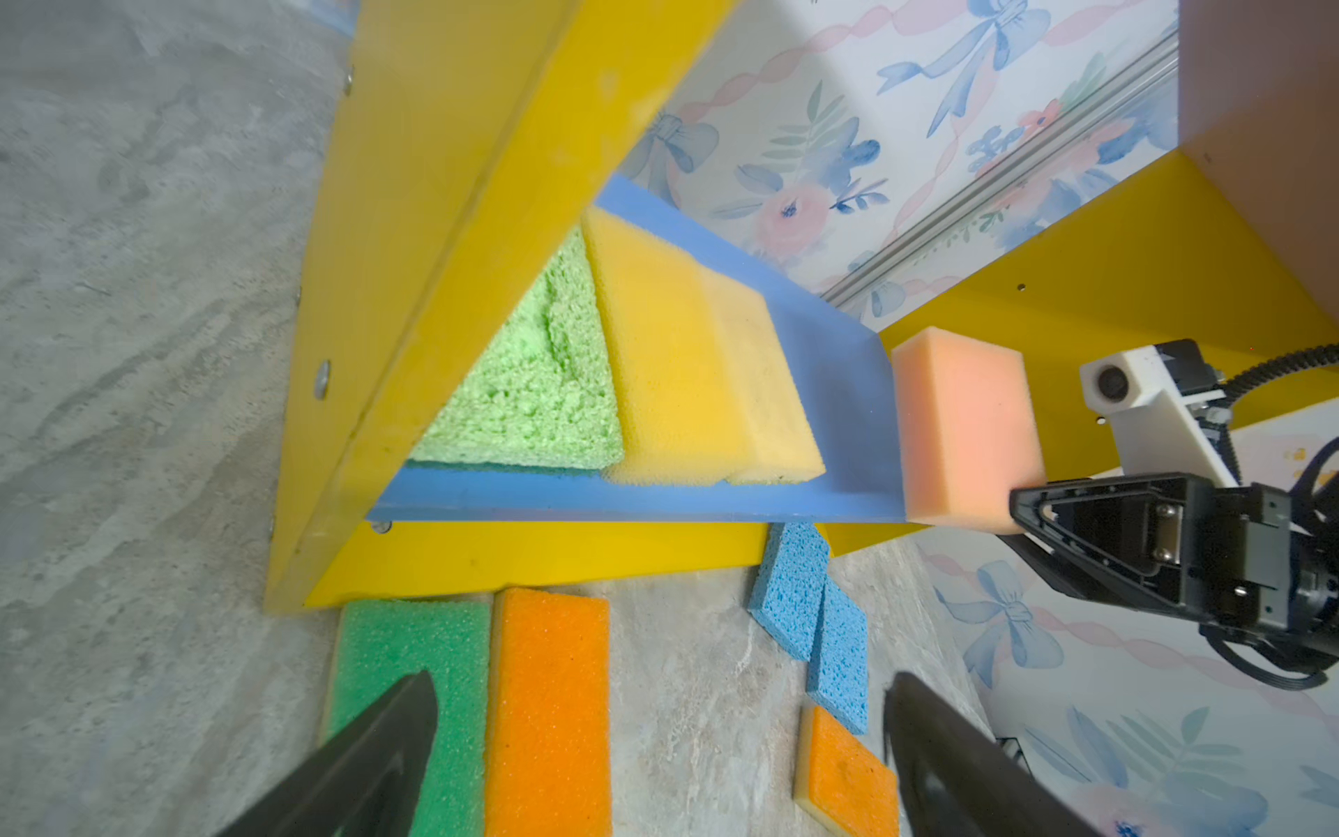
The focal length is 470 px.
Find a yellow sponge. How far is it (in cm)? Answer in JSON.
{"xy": [783, 448], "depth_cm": 23.7}
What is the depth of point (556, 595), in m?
0.283
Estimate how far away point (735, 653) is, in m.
0.389
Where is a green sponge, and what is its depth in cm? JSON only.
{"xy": [532, 408], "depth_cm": 14.9}
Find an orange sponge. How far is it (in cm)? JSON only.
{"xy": [546, 774], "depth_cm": 24.0}
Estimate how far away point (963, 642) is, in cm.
73.7
